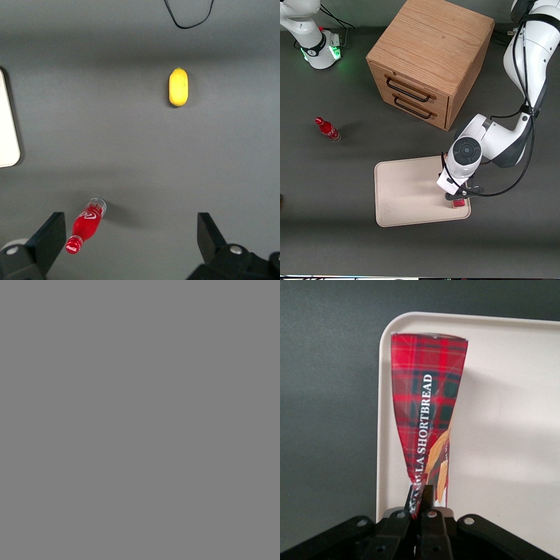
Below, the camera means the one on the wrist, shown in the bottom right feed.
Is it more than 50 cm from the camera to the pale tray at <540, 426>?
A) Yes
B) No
B
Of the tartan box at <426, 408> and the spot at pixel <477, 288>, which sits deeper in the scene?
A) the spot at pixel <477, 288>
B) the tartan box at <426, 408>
A
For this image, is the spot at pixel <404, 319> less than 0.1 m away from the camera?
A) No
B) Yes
A
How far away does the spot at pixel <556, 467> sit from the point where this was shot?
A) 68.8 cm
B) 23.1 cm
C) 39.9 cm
B
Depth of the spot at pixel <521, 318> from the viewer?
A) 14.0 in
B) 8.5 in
B
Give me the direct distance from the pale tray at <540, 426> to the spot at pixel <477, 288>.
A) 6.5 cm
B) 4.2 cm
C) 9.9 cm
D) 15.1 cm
D
